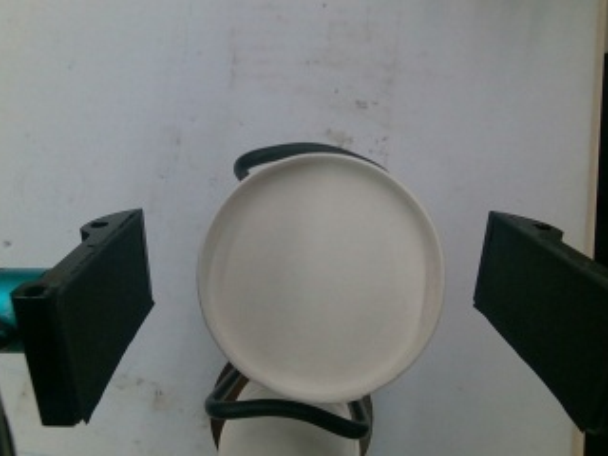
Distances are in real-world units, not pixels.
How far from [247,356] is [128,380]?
229 millimetres

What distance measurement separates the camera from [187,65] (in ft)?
1.003

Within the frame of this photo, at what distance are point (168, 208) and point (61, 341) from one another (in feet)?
0.786

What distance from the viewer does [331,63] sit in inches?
12.08

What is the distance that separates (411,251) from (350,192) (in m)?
0.020

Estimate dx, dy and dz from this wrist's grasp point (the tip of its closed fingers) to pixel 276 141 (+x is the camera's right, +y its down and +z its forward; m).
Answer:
(-0.022, -0.070, 0.186)

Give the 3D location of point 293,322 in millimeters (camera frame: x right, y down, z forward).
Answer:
(-3, 22, 95)

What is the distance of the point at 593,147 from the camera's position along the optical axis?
302mm

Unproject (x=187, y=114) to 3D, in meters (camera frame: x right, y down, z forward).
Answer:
(-0.087, -0.084, 0.302)

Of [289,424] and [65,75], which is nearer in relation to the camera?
[289,424]

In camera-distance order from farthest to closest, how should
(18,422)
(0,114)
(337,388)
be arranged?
(0,114), (18,422), (337,388)

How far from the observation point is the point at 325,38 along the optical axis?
30.9 cm

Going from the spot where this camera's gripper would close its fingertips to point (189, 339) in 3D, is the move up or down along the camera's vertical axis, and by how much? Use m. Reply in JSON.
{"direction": "down", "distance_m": 0.070}

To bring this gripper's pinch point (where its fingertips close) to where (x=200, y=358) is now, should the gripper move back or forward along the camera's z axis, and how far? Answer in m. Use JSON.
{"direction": "forward", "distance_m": 0.169}

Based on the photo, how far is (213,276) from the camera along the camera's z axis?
97 millimetres

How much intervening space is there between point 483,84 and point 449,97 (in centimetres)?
2.7

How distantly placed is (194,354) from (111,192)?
0.132m

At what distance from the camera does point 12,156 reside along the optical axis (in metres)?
0.297

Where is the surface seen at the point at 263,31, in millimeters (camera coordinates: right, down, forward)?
(-31, -148, 309)

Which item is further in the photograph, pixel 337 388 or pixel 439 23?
pixel 439 23

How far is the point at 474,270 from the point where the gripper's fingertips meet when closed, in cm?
21.3

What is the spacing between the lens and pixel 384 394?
0.283 metres

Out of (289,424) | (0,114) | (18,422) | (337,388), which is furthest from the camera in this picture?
(0,114)

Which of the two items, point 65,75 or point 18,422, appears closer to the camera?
point 18,422

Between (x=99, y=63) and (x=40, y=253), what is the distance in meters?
0.151

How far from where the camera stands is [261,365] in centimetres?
9.4

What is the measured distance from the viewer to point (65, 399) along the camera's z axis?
66 mm
